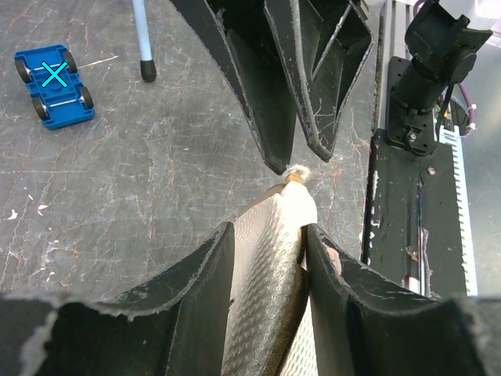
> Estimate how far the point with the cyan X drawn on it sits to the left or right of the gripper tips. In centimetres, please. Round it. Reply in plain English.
Should be 25 centimeters left.
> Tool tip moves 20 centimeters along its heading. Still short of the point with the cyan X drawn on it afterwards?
yes
